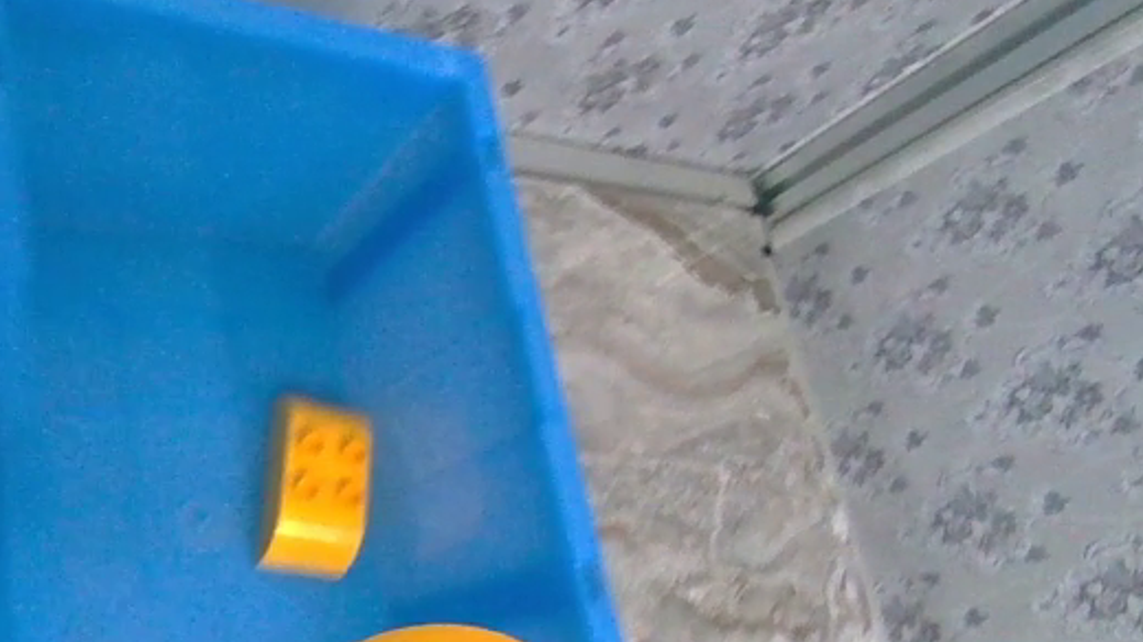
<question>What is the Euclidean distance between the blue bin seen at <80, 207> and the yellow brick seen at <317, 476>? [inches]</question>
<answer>4.7</answer>
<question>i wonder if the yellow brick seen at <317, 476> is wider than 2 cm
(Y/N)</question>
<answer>Y</answer>
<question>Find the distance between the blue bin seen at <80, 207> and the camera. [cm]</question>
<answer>28.8</answer>
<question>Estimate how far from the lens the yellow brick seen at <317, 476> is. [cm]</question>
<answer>30.3</answer>
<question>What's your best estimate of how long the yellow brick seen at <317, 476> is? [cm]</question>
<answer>6.1</answer>
